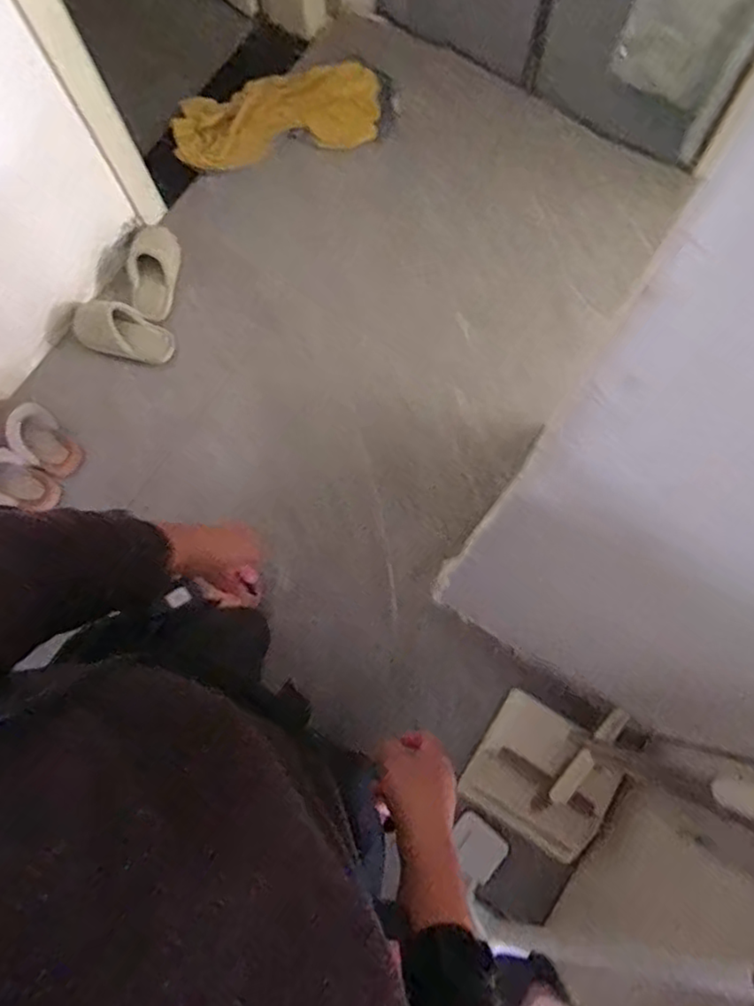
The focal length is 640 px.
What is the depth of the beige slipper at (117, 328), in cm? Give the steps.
Edge pixels: (72, 318), (176, 345)
Real size across the line of sight ~ 26.1 cm
Size in pixels = sqrt((176 - 72)**2 + (345 - 318)**2) = 107 px
Depth = focal length * real size / size in pixels = 640 * 26.1 / 107 = 156.1 cm
